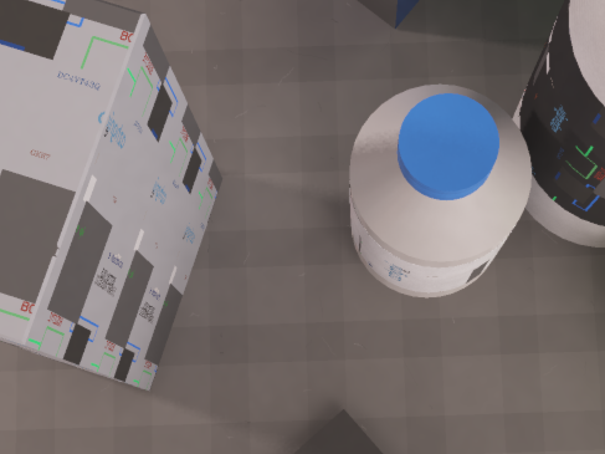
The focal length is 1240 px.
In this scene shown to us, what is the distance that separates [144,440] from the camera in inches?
18.87

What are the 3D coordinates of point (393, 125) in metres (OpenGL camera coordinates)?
(0.029, 0.032, -0.394)

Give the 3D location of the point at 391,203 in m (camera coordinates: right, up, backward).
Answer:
(0.028, 0.007, -0.391)

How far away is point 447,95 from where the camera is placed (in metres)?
0.37

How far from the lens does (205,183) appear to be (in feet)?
1.52

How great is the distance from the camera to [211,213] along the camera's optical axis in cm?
49.5

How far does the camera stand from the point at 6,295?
0.30 metres

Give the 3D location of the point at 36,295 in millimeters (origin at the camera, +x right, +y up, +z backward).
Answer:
(-64, -17, -303)

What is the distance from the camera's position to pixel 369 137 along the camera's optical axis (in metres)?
0.40

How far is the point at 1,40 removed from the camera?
0.32 m

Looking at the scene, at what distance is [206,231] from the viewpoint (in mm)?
494

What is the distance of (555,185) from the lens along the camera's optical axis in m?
0.43
